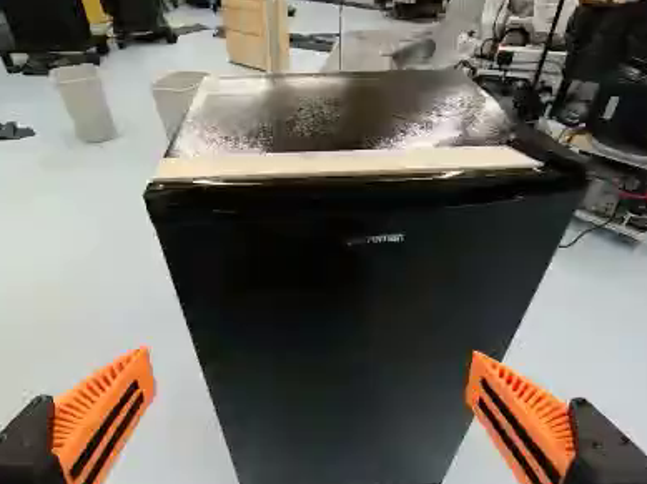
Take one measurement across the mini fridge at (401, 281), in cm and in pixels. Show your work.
Real size ≈ 46.2 cm
Endpoints: (177, 290), (541, 277)
Size in the image = √((541 - 177)² + (290 - 277)²) = 364 px
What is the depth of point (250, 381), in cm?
62.0
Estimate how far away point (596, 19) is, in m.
2.257
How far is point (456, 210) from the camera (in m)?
0.433
